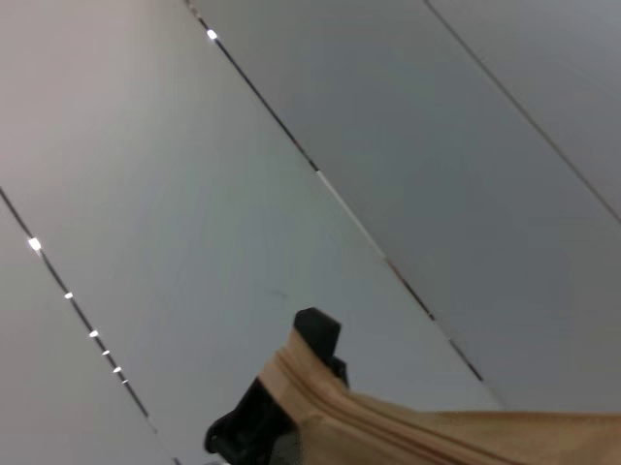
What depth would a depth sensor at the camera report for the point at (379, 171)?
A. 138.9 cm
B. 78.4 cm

B.

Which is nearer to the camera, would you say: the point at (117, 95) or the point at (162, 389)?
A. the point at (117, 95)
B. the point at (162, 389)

B.

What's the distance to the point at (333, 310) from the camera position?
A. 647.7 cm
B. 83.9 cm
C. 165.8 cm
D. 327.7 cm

B.

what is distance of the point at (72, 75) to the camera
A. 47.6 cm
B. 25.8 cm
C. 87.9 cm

C.

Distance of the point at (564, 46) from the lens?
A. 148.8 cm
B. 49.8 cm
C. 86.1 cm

B.

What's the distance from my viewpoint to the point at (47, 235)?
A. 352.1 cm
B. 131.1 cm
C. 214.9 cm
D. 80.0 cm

D.

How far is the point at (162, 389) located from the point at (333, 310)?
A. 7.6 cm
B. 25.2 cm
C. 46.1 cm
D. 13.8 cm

B.

